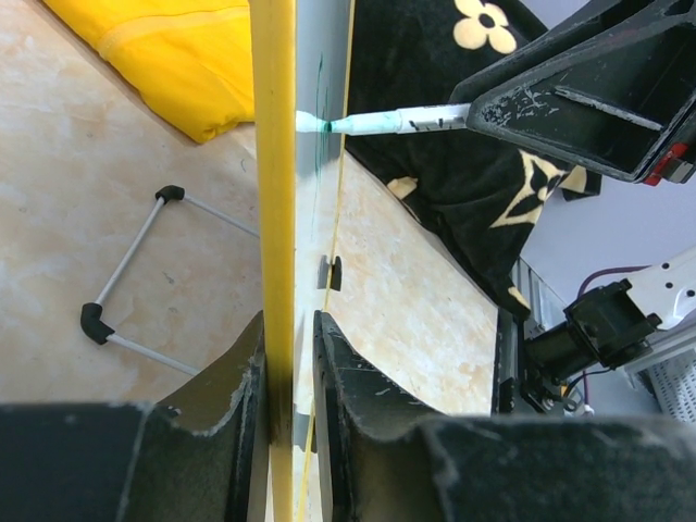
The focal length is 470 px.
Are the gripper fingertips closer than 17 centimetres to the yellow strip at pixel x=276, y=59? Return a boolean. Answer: True
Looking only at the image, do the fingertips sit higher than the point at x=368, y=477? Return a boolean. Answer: True
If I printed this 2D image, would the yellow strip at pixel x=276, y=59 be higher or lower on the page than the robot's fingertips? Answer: Higher
